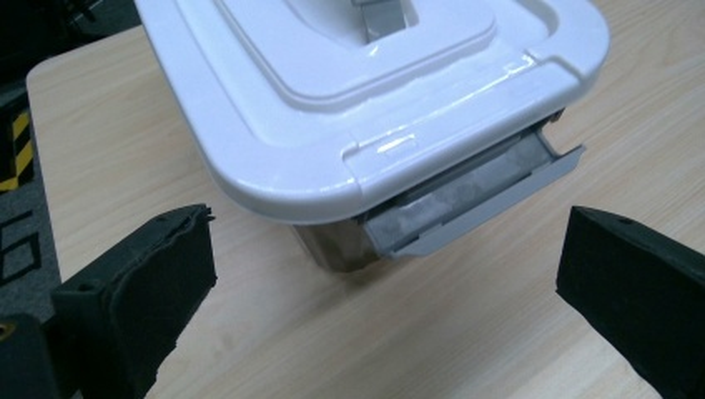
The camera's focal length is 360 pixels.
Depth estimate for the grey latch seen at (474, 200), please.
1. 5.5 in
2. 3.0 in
1.
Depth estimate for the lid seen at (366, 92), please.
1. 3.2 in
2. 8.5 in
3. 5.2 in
3.
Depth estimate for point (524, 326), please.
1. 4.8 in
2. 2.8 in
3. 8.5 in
3.
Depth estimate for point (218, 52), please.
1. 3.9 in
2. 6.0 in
2.
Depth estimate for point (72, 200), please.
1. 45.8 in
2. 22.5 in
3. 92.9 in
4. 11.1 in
4.
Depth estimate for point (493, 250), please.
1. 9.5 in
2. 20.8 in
1.
